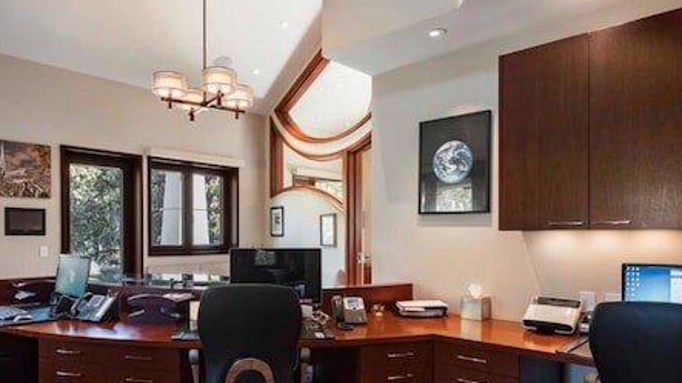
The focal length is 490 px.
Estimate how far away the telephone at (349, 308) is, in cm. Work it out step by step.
Edge pixels: (332, 310), (366, 310)
Actual size across the view ≈ 21.1 cm
Size in pixels = 366 - 332 = 34 px
Distance = focal length * actual size / size in pixels = 490 * 21.1 / 34 = 304.1 cm
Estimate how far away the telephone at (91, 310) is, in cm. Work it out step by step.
Edge pixels: (72, 308), (115, 308)
Actual size across the view ≈ 27.7 cm
Size in pixels = 115 - 72 = 43 px
Distance = focal length * actual size / size in pixels = 490 * 27.7 / 43 = 315.7 cm
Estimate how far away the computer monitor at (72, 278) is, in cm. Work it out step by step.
Edge pixels: (76, 255), (70, 297)
Actual size across the view ≈ 30.2 cm
Size in pixels = sqrt((76 - 70)^2 + (297 - 255)^2) = 42 px
Distance = focal length * actual size / size in pixels = 490 * 30.2 / 42 = 352.3 cm
